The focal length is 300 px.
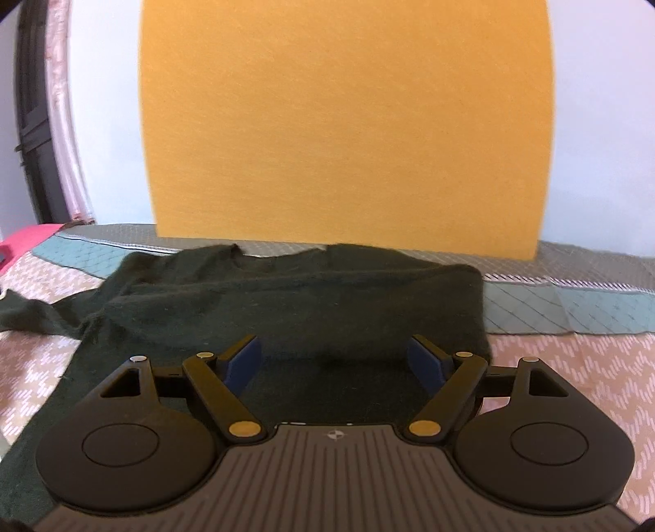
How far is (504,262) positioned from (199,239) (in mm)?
436

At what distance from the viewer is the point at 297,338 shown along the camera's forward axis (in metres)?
0.223

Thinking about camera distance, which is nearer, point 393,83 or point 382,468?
point 382,468

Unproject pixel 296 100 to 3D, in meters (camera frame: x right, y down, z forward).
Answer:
(-0.037, -0.194, 0.324)

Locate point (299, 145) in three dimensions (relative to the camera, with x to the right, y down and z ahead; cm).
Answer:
(-3.4, -14.3, 35.0)

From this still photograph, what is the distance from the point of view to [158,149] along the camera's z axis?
40.0 cm

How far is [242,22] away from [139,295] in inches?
14.04

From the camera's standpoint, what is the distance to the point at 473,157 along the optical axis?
0.989 ft

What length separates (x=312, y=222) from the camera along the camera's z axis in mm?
393

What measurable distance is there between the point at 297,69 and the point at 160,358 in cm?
33.9

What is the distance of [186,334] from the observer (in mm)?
238

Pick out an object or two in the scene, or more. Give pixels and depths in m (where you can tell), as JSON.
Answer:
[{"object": "teal quilted band", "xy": [552, 307]}, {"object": "patterned bedspread", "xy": [573, 368], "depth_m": 0.181}, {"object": "dark green sweater", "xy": [286, 303], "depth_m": 0.260}, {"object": "large orange panel", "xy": [344, 122], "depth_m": 0.324}]

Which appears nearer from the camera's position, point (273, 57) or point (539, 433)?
point (539, 433)

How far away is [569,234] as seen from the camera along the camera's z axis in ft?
1.155

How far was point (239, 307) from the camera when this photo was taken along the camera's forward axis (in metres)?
0.258

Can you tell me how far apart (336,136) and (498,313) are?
0.859 feet

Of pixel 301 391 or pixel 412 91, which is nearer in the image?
pixel 301 391

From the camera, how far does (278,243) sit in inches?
16.07
